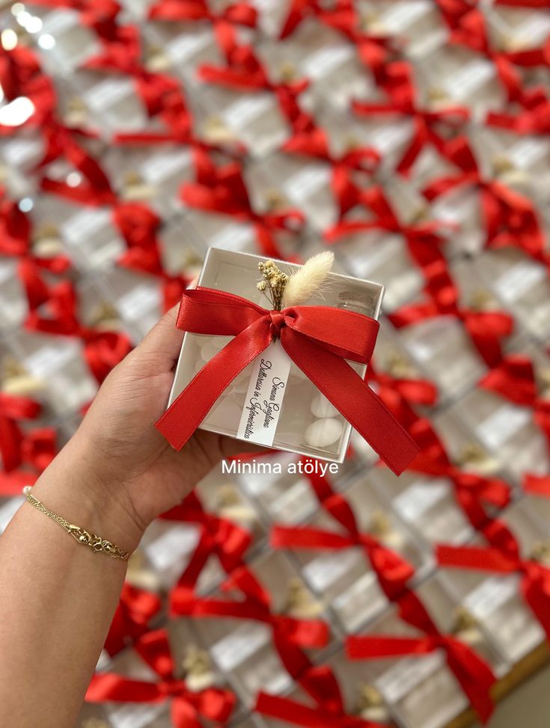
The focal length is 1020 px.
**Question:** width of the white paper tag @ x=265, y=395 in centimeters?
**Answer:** It's about 1.6 centimetres across.

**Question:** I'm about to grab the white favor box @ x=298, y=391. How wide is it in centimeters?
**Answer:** Best guess: 9.4 centimetres.

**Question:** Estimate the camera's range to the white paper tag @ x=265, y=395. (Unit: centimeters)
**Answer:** Roughly 45.0 centimetres.

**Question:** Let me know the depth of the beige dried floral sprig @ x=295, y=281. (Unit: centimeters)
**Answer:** I'd say 43.4 centimetres.

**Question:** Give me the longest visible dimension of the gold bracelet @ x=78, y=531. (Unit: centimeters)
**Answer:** It comes to about 6.0 centimetres.

